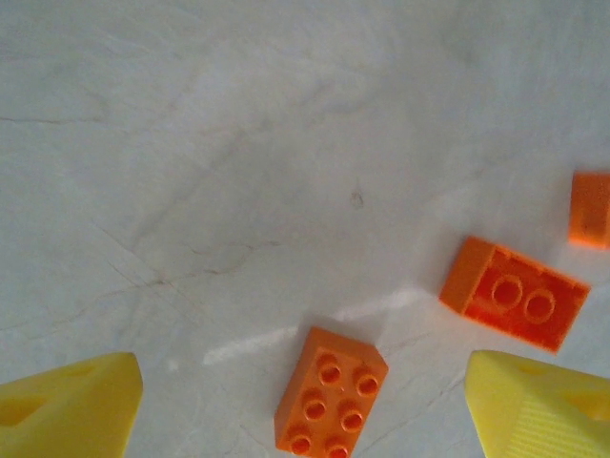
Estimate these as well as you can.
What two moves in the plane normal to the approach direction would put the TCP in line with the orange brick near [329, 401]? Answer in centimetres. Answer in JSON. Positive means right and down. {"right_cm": 1, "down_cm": 6}
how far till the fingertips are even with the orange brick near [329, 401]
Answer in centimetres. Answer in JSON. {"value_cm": 4}
